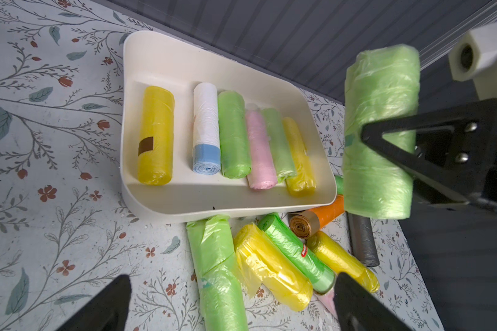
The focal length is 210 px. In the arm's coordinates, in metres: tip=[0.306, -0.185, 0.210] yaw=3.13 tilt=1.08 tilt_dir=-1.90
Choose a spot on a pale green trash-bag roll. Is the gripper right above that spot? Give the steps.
Pale green trash-bag roll: at (378, 118)
Going straight down, the gripper lands at: (148, 290)
Error right in the image ≈ 0.117 m
Error up in the image ≈ 0.113 m
Image right, in the arm's axes = (cos(yaw), sin(yaw)) = (cos(3.13), sin(3.13)) = (-1.000, 0.012)
Image up, in the arm's axes = (-sin(yaw), cos(yaw)) = (-0.012, -1.000)
Move = error right * image right + error up * image up = 0.117 * (-1.000, 0.012) + 0.113 * (-0.012, -1.000) = (-0.118, -0.112) m
Target = tip + move = (0.306, -0.185) + (-0.118, -0.112) = (0.188, -0.297) m
Length of the move = sqrt((-0.118)^2 + (-0.112)^2) = 0.163 m
Lined up (within 0.02 m)? 0.163 >= 0.02, so no
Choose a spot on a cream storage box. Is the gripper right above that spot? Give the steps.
Cream storage box: at (166, 61)
Going straight down, the gripper lands at: (148, 290)
Error right in the image ≈ -0.038 m (as if seen from straight overhead; perspective puts the point's pixel right of the landing spot)
Error up in the image ≈ 0.310 m
Image right, in the arm's axes = (cos(yaw), sin(yaw)) = (cos(3.13), sin(3.13)) = (-1.000, 0.012)
Image up, in the arm's axes = (-sin(yaw), cos(yaw)) = (-0.012, -1.000)
Move = error right * image right + error up * image up = -0.038 * (-1.000, 0.012) + 0.310 * (-0.012, -1.000) = (0.034, -0.310) m
Target = tip + move = (0.306, -0.185) + (0.034, -0.310) = (0.340, -0.495) m
Length of the move = sqrt(0.034^2 + (-0.310)^2) = 0.312 m
Lined up (within 0.02 m)? 0.312 >= 0.02, so no
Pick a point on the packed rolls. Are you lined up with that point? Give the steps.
Packed rolls: at (258, 149)
Going straight down, the gripper lands at: (148, 290)
Error right in the image ≈ 0.137 m
Error up in the image ≈ 0.201 m
Image right, in the arm's axes = (cos(yaw), sin(yaw)) = (cos(3.13), sin(3.13)) = (-1.000, 0.012)
Image up, in the arm's axes = (-sin(yaw), cos(yaw)) = (-0.012, -1.000)
Move = error right * image right + error up * image up = 0.137 * (-1.000, 0.012) + 0.201 * (-0.012, -1.000) = (-0.139, -0.199) m
Target = tip + move = (0.306, -0.185) + (-0.139, -0.199) = (0.167, -0.384) m
Length of the move = sqrt((-0.139)^2 + (-0.199)^2) = 0.243 m
Lined up (within 0.02 m)? 0.243 >= 0.02, so no
